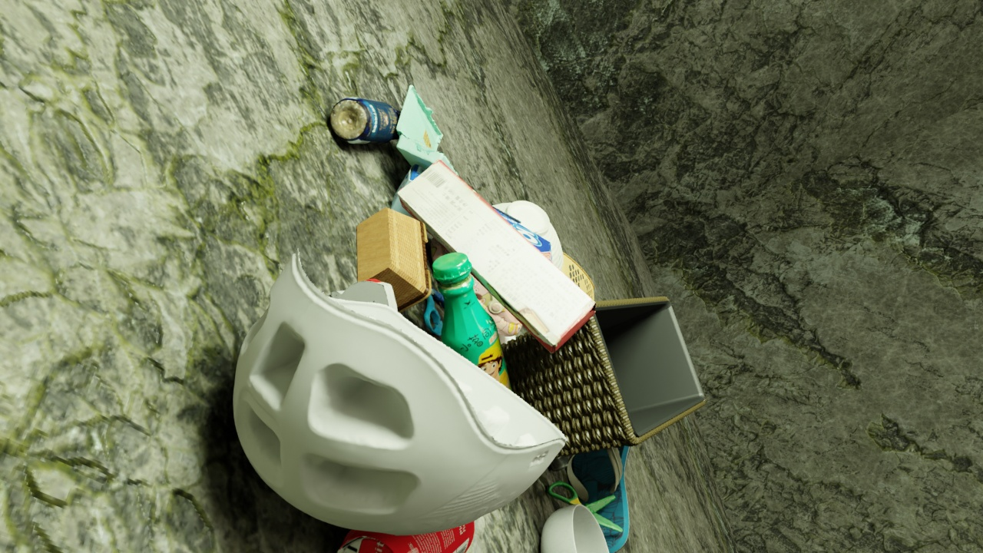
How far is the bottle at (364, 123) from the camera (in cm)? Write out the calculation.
Opposite edges: (329, 120), (398, 120)
True size: about 9.0 cm
Size in pixels = 398 - 329 = 69 px
Focal length: about 700 px
Depth = focal length * true size / size in pixels = 700 * 9.0 / 69 = 91.3 cm
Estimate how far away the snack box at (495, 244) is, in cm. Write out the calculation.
Opposite edges: (420, 175), (576, 331)
True size: about 26.6 cm
Size in pixels = sqrt((576 - 420)^2 + (331 - 175)^2) = 221 px
Depth = focal length * true size / size in pixels = 700 * 26.6 / 221 = 84.3 cm
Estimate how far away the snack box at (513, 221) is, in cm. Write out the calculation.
Opposite edges: (401, 183), (550, 257)
True size: about 22.7 cm
Size in pixels = sqrt((550 - 401)^2 + (257 - 183)^2) = 166 px
Depth = focal length * true size / size in pixels = 700 * 22.7 / 166 = 95.7 cm
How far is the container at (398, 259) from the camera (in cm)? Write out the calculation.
Opposite edges: (399, 212), (399, 309)
True size: about 11.1 cm
Size in pixels = 309 - 212 = 97 px
Depth = focal length * true size / size in pixels = 700 * 11.1 / 97 = 80.1 cm
